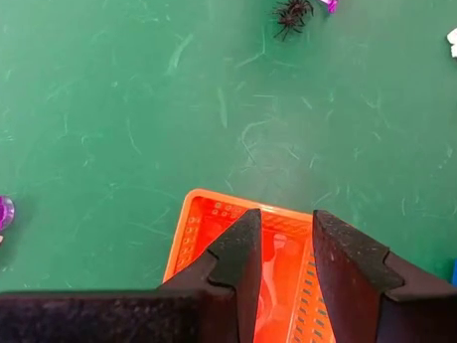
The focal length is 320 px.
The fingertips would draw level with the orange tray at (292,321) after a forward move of 3.8 inches.
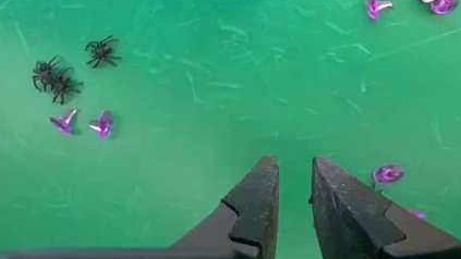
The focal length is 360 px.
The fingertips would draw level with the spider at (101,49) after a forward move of 8.8 inches.
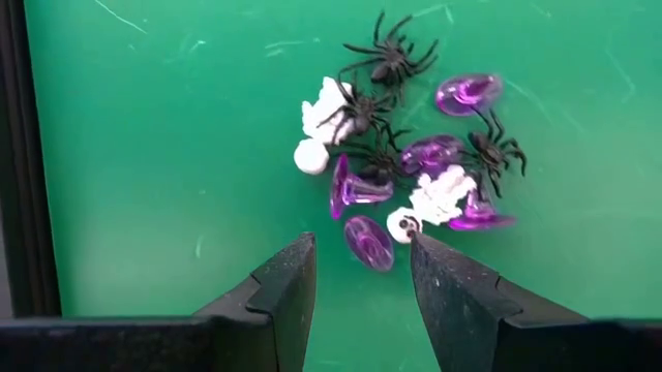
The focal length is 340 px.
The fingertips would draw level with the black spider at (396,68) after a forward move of 1.5 inches.
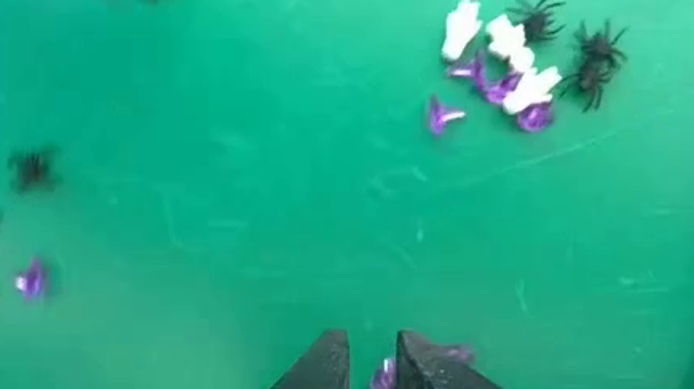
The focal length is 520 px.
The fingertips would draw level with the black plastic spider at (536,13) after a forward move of 10.0 inches.
